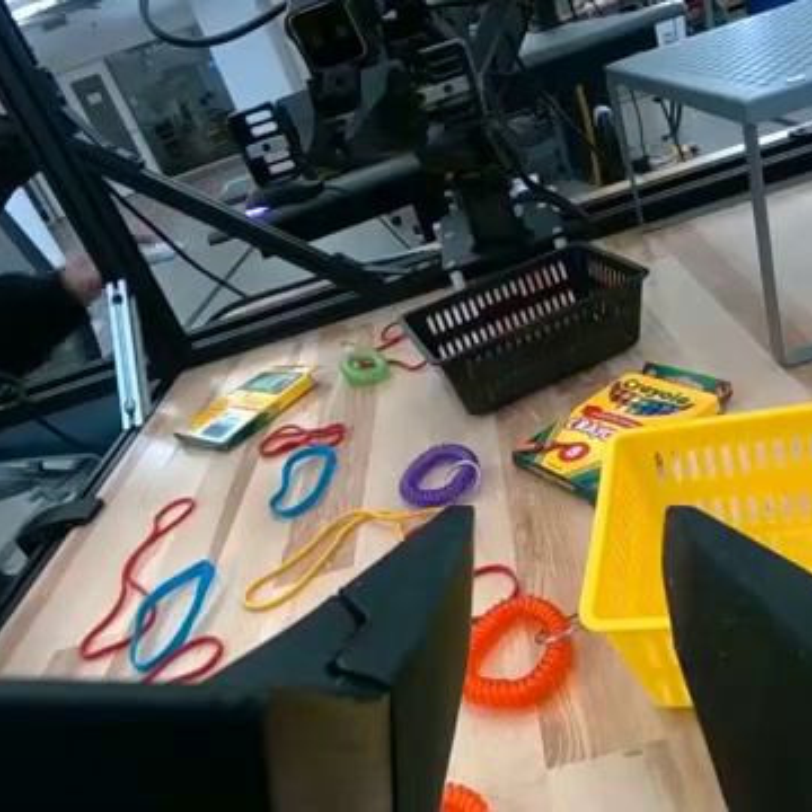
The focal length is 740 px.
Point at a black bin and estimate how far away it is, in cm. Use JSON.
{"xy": [526, 328], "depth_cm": 46.3}
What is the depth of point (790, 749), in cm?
6.8
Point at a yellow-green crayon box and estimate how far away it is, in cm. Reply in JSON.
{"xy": [244, 409], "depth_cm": 60.0}
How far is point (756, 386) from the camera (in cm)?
42.5
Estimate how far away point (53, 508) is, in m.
0.547
